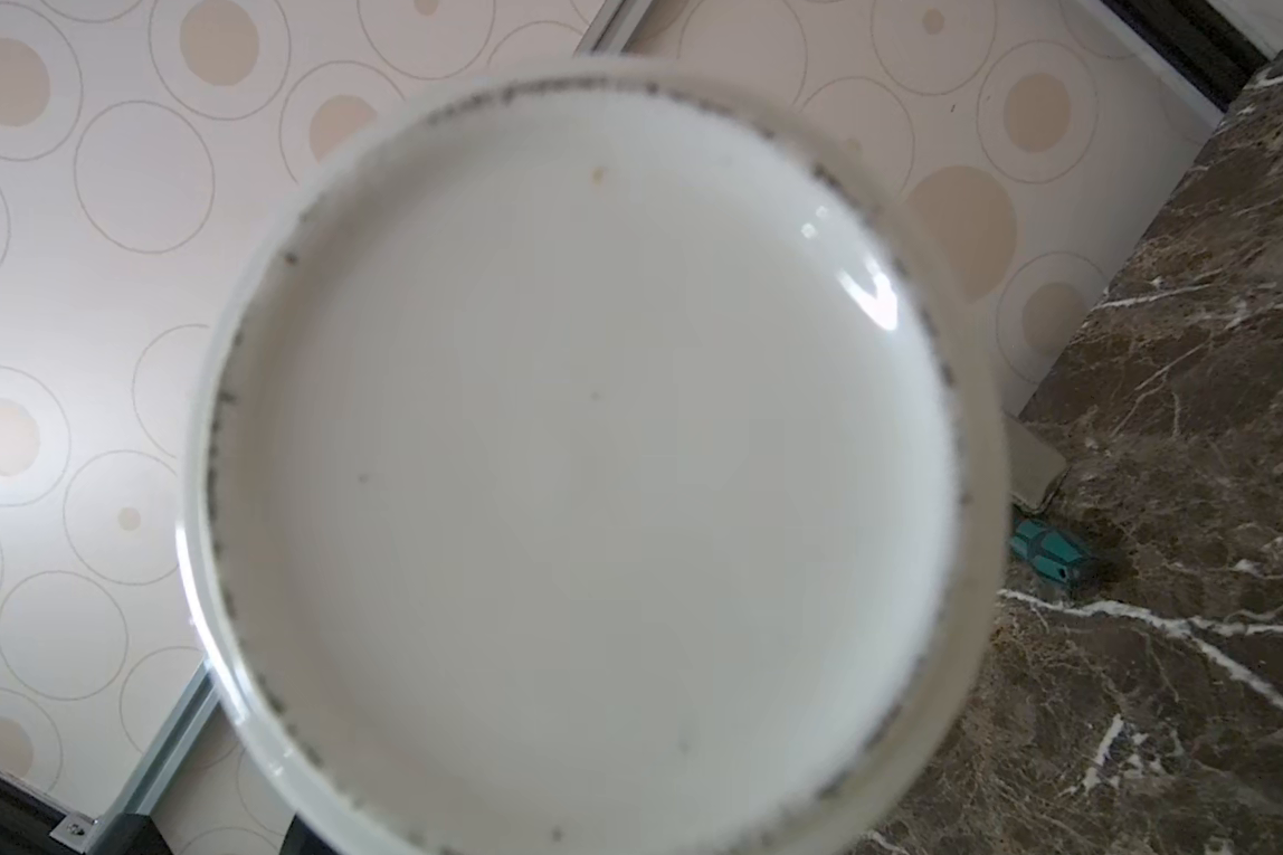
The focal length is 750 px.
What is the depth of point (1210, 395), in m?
0.438
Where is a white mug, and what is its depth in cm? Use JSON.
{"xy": [596, 474], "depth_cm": 6.5}
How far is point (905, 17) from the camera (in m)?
0.600
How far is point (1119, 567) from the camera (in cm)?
42.8
